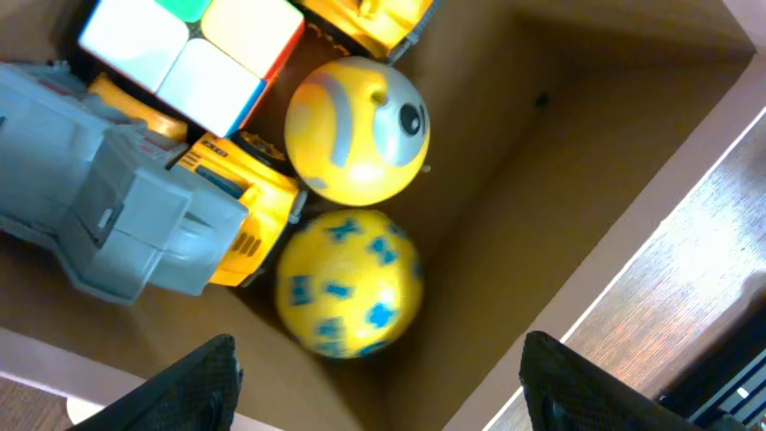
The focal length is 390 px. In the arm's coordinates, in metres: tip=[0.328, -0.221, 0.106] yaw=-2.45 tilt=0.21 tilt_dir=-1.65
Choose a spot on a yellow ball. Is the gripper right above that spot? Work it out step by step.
Yellow ball: at (350, 277)
Spot straight below the gripper: (359, 256)
Gap right in the picture ≈ -0.004 m
Gap up in the picture ≈ -0.007 m
Picture right, in the arm's axes = (cos(yaw), sin(yaw)) = (cos(-2.45), sin(-2.45)) = (-0.770, -0.638)
Picture up, in the arm's axes = (-sin(yaw), cos(yaw)) = (0.638, -0.770)
Move = gap right · picture right + gap up · picture up = -0.004 · (-0.770, -0.638) + (-0.007) · (0.638, -0.770) = (-0.001, 0.008) m
Goal = tip + move = (0.328, -0.221) + (-0.001, 0.008) = (0.327, -0.213) m
Distance to move = √((-0.001)² + 0.008²) = 0.008 m
Lined up (within 0.02 m)? 0.008 < 0.02, so yes
